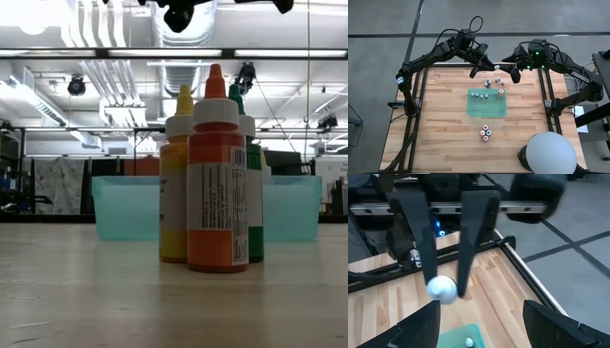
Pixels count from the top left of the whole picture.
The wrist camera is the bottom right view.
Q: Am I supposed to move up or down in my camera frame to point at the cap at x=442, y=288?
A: up
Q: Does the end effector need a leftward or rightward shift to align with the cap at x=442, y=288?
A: left
